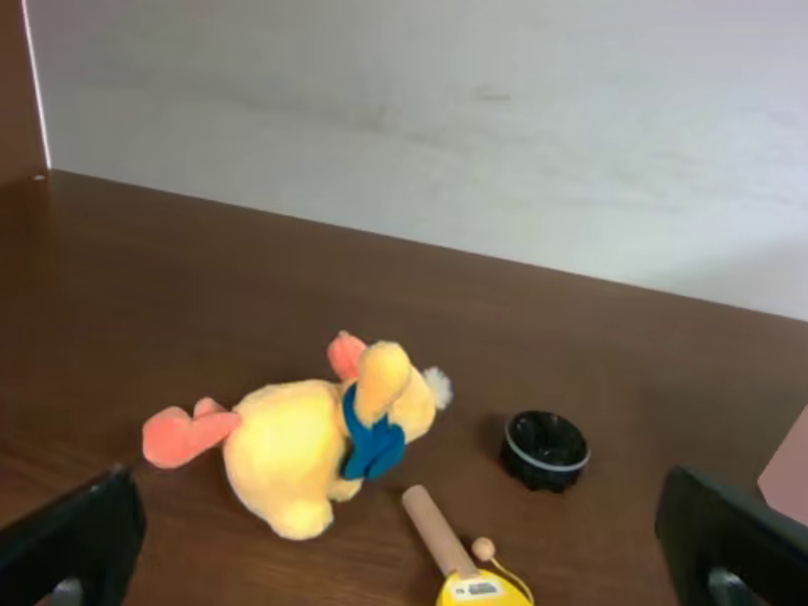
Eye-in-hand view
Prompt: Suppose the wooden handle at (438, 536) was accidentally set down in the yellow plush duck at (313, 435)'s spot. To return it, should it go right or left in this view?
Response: right

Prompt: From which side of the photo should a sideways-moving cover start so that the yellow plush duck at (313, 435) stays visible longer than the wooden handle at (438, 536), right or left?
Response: right

